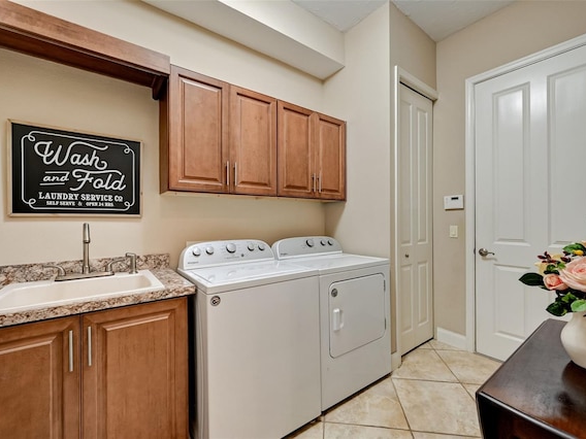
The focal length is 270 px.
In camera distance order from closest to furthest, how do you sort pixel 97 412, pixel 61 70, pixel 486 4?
pixel 97 412 → pixel 61 70 → pixel 486 4

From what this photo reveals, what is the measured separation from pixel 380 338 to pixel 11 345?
204cm

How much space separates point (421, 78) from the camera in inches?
99.7

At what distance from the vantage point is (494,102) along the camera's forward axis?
2.35 meters

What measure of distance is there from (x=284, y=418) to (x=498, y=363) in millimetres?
1907

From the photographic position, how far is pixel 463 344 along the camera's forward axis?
8.24 feet

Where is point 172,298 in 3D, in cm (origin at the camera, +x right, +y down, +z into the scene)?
(-60, 39, 136)

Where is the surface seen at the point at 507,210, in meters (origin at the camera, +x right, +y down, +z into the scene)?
(1.78, -0.07, 2.27)

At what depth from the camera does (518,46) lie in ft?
7.30

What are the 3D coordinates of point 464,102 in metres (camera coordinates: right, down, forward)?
(1.57, -1.07, 2.51)

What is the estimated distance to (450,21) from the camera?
2.43 meters

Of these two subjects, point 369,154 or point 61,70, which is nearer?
point 61,70

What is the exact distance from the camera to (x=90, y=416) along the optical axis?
1189mm

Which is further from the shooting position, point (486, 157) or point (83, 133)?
point (486, 157)

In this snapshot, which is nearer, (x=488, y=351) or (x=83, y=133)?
(x=83, y=133)

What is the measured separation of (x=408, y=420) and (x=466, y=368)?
0.90 metres

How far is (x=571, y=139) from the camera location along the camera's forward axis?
1.96m

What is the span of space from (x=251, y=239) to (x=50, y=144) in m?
1.39

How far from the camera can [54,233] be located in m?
1.60

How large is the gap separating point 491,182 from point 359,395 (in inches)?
79.9

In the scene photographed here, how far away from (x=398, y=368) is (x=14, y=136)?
3003mm

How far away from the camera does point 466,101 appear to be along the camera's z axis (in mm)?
2488

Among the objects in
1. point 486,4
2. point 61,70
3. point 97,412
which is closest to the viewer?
point 97,412
